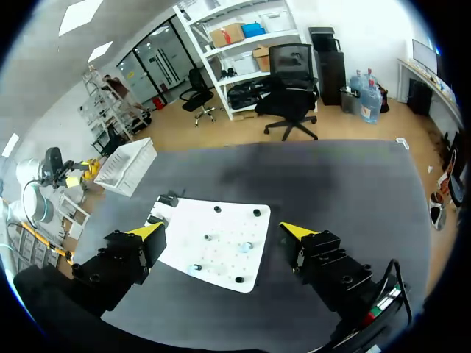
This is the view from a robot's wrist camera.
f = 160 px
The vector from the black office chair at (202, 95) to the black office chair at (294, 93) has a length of 1430 millimetres.
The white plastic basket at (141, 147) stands 83 millimetres high.
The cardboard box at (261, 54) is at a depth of 1204 millimetres.
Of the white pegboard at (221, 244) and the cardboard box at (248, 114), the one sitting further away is the cardboard box.
